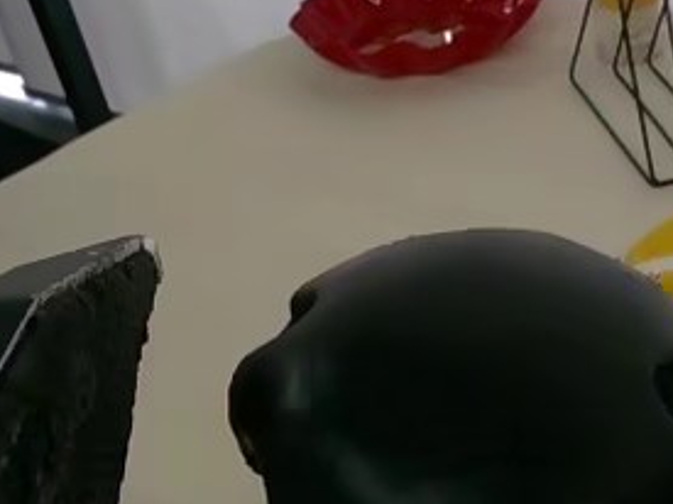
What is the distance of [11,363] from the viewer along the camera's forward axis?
70 millimetres

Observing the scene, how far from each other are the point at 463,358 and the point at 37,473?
0.112 ft

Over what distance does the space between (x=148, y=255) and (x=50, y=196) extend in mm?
763

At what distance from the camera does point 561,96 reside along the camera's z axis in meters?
0.768

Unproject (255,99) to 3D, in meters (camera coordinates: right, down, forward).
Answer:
(-0.076, -0.143, 0.898)

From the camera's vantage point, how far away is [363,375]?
0.264ft

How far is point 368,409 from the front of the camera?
7.8 cm

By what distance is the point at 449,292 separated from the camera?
0.286 feet

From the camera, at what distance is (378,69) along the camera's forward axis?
2.790 ft

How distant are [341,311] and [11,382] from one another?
3.0cm

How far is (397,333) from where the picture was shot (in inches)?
3.29

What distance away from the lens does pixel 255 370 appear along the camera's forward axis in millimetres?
87

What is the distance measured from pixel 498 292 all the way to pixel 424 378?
1.2 cm

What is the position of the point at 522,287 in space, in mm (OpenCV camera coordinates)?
(17, 3, 85)

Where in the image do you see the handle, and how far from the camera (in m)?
[490, 424], 0.074 m
